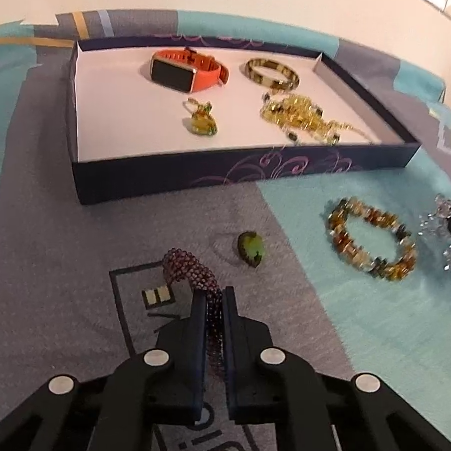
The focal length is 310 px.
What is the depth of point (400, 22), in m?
0.39
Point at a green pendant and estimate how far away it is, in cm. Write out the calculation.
Position in the image: (251, 243)
Opposite edges: (248, 231), (254, 267)
Size in pixels = sqrt((254 - 248)^2 + (267 - 231)^2) = 36 px
Physical size ≈ 2.0 cm
Depth = focal length * physical size / size in pixels = 310 * 2.0 / 36 = 17.2 cm
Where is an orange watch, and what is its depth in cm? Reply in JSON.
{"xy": [187, 71], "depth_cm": 23.6}
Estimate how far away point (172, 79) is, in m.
0.25
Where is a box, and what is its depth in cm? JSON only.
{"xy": [131, 141], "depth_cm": 20.2}
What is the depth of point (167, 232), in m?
0.16
